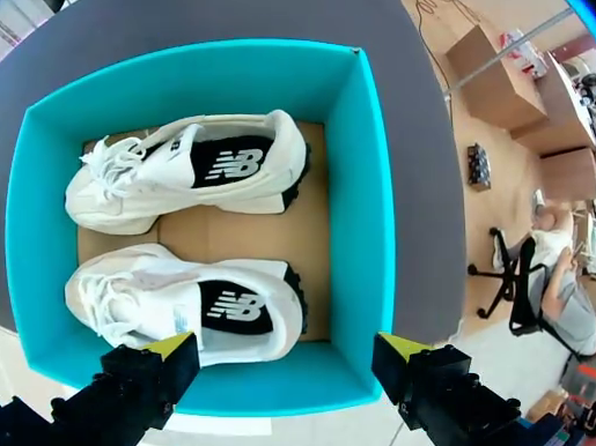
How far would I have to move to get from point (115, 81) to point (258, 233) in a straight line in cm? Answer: 23.5 cm
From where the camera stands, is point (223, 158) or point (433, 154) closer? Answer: point (223, 158)
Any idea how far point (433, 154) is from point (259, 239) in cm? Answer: 29.2 cm
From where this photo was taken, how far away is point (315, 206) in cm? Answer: 29.4 cm
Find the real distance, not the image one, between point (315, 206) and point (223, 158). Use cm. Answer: 12.0 cm
